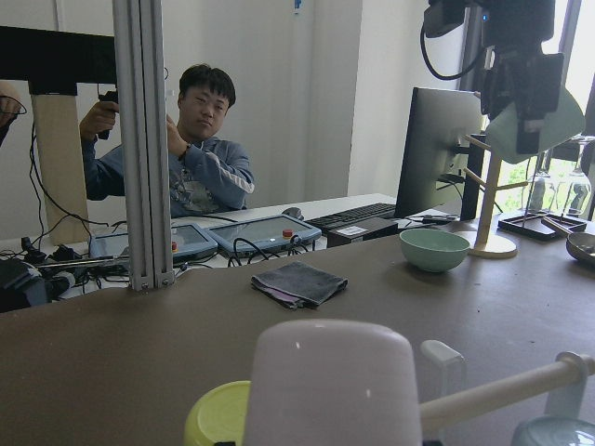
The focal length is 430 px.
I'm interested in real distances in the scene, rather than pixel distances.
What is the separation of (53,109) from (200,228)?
1.588 feet

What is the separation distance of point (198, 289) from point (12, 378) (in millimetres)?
290

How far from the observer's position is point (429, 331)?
2.039 feet

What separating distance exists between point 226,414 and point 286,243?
94.0 cm

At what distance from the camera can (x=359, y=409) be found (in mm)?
107

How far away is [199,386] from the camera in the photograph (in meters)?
0.484

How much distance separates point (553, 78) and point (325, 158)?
2268mm

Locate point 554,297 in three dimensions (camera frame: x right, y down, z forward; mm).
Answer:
(446, 126, 750)

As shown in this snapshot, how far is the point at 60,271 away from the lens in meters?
0.930

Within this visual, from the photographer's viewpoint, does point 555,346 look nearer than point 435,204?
Yes

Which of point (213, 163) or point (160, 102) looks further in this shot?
point (213, 163)

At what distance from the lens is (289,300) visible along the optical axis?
0.681 m

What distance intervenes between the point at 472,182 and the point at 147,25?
3.100 feet

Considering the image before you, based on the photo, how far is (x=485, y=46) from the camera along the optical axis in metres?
0.508

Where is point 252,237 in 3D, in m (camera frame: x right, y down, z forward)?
(-0.128, 0.033, 1.211)

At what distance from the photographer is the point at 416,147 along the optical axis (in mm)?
1062

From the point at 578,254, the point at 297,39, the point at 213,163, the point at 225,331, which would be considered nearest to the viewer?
the point at 225,331

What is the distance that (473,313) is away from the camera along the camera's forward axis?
0.680m

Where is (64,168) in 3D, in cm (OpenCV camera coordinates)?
(-62.1, -15.2, 115.1)

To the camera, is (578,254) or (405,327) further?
(578,254)

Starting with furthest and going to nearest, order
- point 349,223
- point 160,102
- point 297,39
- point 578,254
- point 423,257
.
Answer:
point 297,39 → point 349,223 → point 578,254 → point 423,257 → point 160,102

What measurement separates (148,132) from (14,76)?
25.24 inches

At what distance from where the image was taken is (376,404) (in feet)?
0.355
